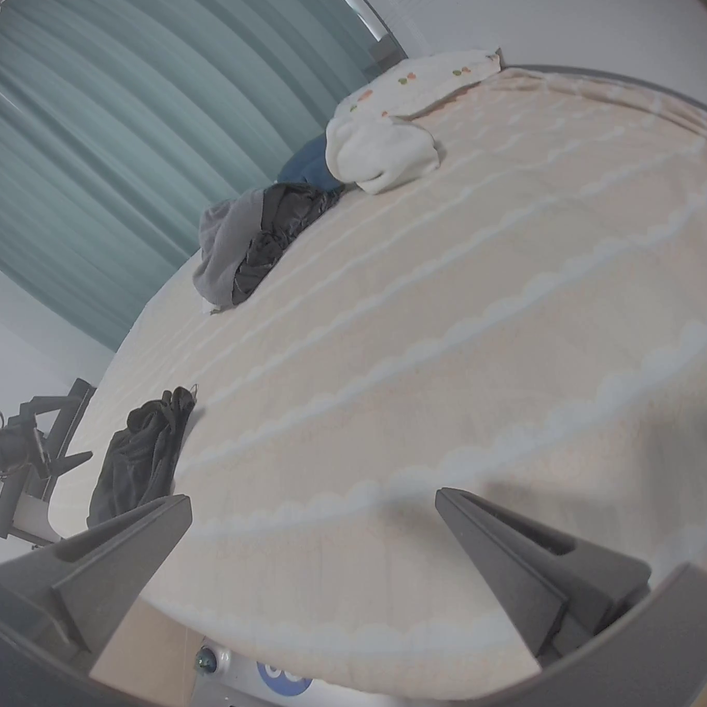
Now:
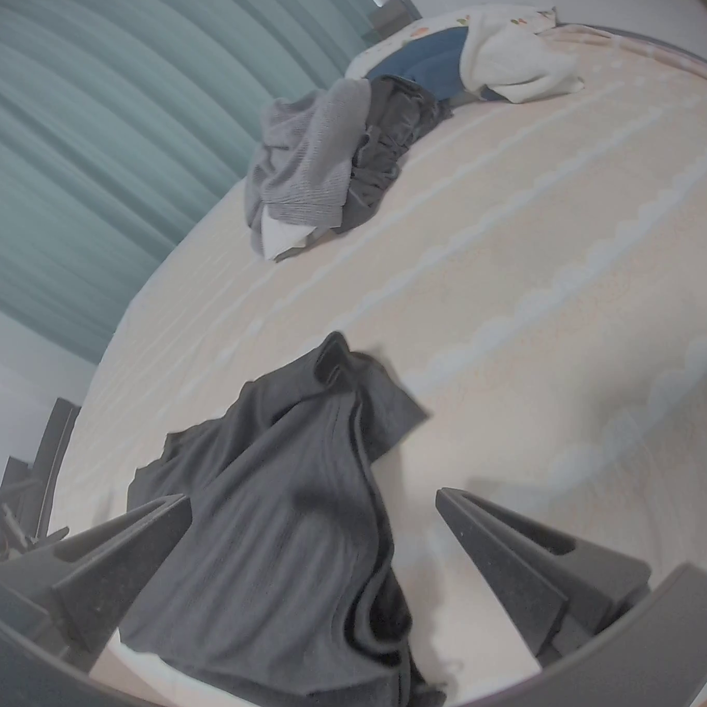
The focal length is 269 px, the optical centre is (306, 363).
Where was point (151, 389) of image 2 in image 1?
[139, 384]
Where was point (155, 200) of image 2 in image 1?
[173, 216]
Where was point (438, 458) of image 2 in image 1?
[200, 434]
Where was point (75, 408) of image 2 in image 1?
[91, 389]
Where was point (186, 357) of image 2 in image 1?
[158, 367]
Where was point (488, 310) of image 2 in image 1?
[240, 374]
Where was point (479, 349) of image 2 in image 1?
[228, 391]
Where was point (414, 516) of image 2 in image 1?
[188, 454]
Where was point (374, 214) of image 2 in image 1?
[246, 299]
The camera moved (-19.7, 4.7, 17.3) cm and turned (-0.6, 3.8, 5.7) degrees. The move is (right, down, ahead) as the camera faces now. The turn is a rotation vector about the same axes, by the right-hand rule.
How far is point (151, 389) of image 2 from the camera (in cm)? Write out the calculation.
In image 1: (139, 384)
Lens distortion: too large to triangulate
Depth ≈ 41.7 cm
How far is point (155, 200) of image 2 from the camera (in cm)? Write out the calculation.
In image 1: (173, 216)
Lens distortion: too large to triangulate
Depth ≈ 125.7 cm
